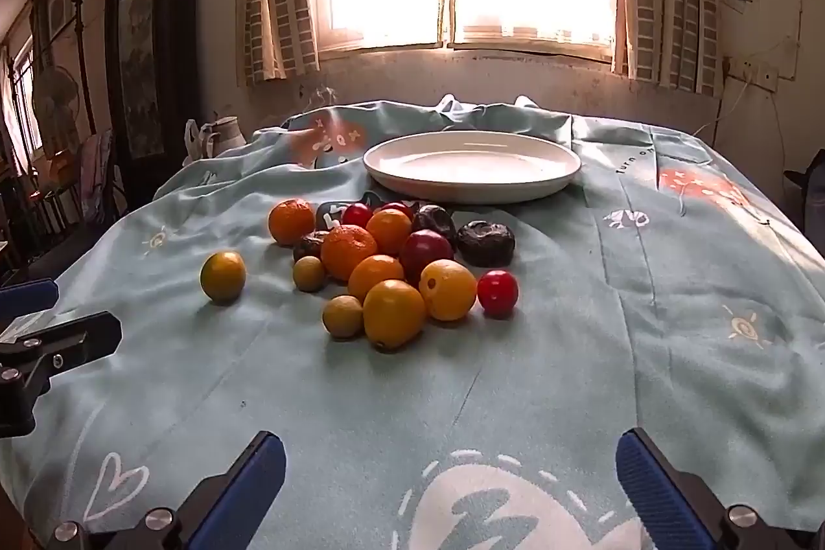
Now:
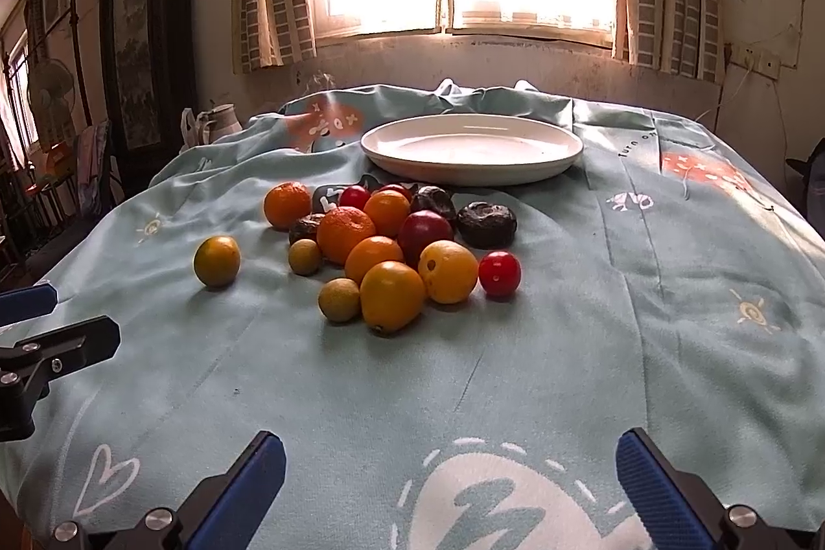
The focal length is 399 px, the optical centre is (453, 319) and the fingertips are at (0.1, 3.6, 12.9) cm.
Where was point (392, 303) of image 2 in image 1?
[393, 321]
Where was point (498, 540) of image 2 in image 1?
[492, 546]
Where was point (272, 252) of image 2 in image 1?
[277, 268]
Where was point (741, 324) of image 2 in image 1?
[732, 339]
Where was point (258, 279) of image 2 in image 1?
[263, 295]
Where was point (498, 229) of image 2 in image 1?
[497, 248]
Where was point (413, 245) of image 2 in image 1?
[414, 263]
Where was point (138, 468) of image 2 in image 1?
[147, 476]
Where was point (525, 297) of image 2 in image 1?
[522, 314]
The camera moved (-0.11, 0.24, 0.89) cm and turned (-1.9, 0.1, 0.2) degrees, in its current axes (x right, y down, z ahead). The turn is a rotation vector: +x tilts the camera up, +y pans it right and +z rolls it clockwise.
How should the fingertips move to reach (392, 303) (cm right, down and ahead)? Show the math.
In image 1: (393, 321)
Lens distortion: small
Corrected for the turn = (393, 321) rotated by (1.9, -0.1, -0.2) degrees = (392, 308)
Parallax in y = 308 - 303 = 5 px, too small to triangulate
Estimated depth ~ 21.7 cm
Right of the camera = (x - centre x) * depth / focal length = (392 - 453) * 21.7 / 399 = -3.3 cm
Down from the camera = (y - centre y) * depth / focal length = (303 - 319) * 21.7 / 399 = -0.9 cm
Offset = (right, down, depth) - fingertips = (-3.3, -0.9, 21.7) - (0.1, 3.6, 12.9) = (-3.4, -4.5, 8.8) cm
Between the fingers? no
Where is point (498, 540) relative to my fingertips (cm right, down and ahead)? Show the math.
In image 1: (492, 546)
Lens distortion: too large to triangulate
Estimated depth ~ 12.7 cm
Right of the camera ~ 1.6 cm
Down from the camera ~ 8.0 cm
Offset = (right, down, depth) - fingertips = (1.6, 8.0, 12.7) - (0.1, 3.6, 12.9) = (1.5, 4.4, -0.2) cm
Between the fingers? no
